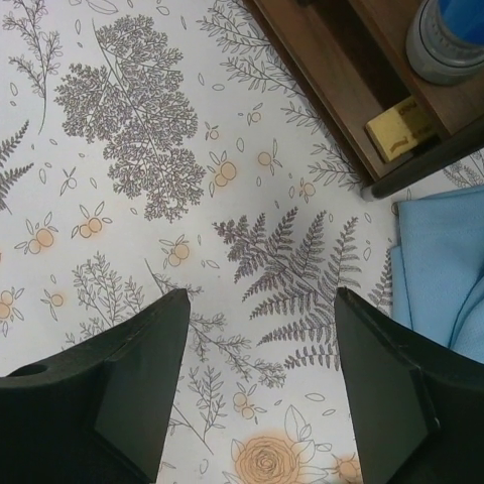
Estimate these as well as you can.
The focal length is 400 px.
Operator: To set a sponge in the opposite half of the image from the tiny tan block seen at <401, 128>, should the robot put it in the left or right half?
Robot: Left
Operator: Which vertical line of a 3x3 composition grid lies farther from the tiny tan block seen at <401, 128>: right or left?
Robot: Left
